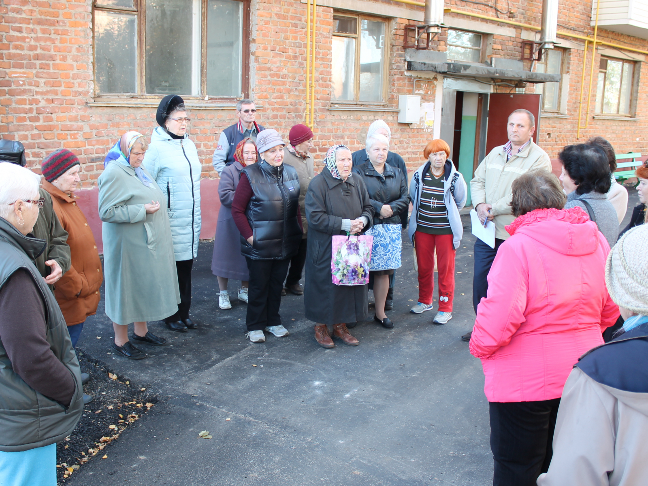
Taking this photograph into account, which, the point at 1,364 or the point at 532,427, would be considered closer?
the point at 1,364

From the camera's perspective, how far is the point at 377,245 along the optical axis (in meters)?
5.57

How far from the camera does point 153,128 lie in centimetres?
776

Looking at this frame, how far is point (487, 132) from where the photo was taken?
13.0 meters

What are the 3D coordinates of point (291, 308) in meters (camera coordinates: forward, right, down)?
(6.32, -0.35, 0.72)

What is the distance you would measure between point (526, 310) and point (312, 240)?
2857 millimetres

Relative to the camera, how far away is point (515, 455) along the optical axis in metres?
2.61

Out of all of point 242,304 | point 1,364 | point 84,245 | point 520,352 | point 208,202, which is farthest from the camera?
point 208,202

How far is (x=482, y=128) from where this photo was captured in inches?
513

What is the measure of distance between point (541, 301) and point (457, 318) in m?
3.72

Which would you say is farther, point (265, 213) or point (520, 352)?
point (265, 213)

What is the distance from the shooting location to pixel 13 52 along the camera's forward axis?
21.7 ft

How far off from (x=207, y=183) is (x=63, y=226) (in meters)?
4.70

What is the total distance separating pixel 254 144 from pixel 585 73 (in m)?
12.1

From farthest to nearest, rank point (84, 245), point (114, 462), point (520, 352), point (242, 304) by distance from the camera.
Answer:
point (242, 304), point (84, 245), point (114, 462), point (520, 352)

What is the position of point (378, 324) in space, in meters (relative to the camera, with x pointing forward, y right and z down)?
(5.90, 0.55, 0.83)

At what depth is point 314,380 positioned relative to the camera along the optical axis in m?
4.58

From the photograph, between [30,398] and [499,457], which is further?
[499,457]

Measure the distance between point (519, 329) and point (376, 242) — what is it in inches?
119

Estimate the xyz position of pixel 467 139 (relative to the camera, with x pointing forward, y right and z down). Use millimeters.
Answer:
(12929, 3138, -2272)

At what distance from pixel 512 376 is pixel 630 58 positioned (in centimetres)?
1731

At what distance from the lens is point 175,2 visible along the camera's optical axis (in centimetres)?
818

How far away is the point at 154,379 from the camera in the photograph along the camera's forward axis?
4.48 m
